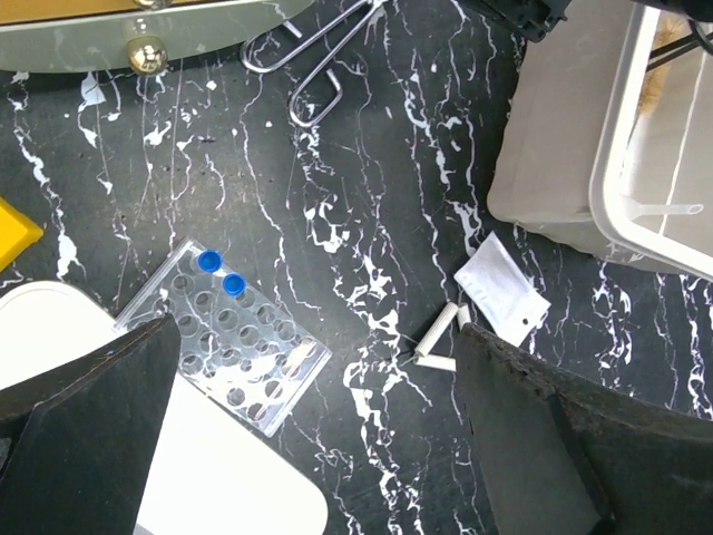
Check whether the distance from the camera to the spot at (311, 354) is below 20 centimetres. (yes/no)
No.
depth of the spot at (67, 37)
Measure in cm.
23.4 centimetres.
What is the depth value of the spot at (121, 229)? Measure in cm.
32.0 centimetres.
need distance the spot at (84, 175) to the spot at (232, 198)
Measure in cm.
10.0 centimetres.
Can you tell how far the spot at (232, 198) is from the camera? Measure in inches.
13.8 inches.
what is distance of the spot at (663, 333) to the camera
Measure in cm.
54.8 centimetres.
